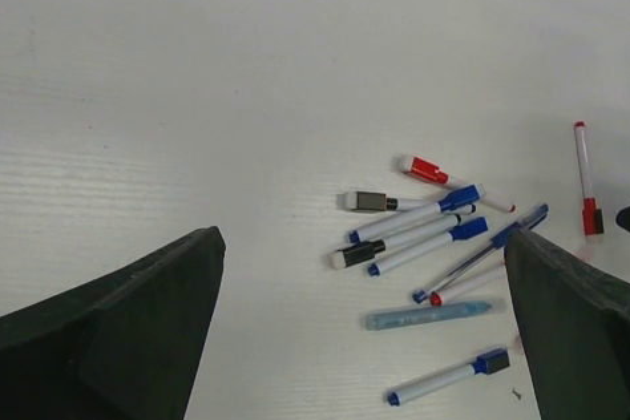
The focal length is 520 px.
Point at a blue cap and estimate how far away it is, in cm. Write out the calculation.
Location: (467, 196)
Endpoints: (440, 205), (480, 191)
Apparent size = √((480 − 440)² + (205 − 191)²) = 42 px
Actual size ≈ 3.3 cm
Depth = focal length × actual size ÷ apparent size = 520 × 3.3 ÷ 42 = 40.9 cm
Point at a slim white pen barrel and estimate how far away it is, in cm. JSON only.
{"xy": [408, 392], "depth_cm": 37.0}
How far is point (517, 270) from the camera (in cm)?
13.7
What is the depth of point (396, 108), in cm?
40.0
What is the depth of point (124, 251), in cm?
30.6
